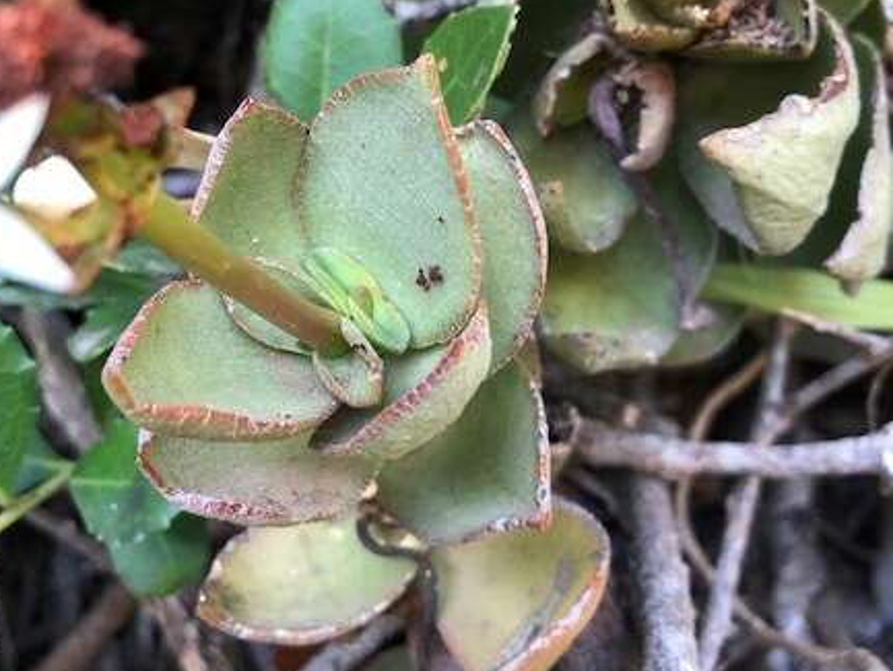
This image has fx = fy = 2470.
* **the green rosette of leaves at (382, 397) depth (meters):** 0.34
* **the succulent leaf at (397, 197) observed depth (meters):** 0.35
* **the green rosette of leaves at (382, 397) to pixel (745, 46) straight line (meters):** 0.08
